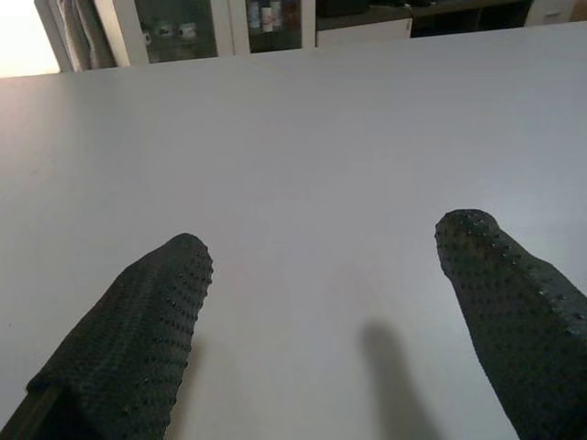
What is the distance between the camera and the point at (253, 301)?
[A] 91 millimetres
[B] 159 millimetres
B
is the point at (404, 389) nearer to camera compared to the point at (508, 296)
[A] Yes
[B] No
B
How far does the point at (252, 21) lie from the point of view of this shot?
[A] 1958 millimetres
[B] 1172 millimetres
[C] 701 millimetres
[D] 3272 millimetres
B
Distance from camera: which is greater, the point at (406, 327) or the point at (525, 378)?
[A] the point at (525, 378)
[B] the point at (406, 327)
B
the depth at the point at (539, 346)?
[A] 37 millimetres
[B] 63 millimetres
B
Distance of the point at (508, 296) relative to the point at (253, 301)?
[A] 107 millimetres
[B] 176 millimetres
A
